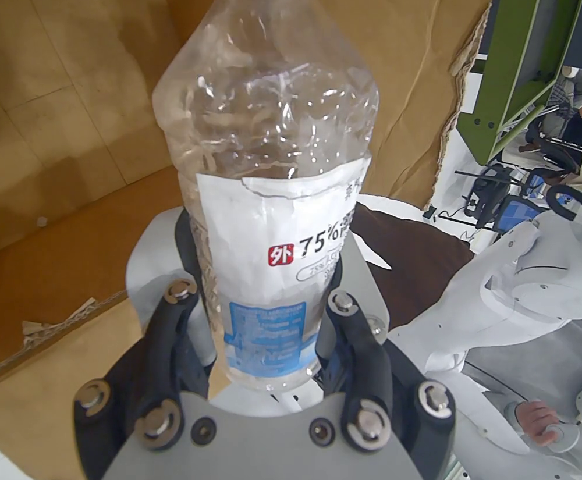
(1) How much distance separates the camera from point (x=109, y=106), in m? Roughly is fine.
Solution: 0.26 metres
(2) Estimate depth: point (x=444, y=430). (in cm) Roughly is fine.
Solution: 6 centimetres
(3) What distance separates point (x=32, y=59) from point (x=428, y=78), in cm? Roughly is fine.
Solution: 31 centimetres
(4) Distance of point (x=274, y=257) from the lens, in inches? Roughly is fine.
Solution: 3 inches
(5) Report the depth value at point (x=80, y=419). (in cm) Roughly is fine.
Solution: 6 centimetres
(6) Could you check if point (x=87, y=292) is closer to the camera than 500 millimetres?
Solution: yes
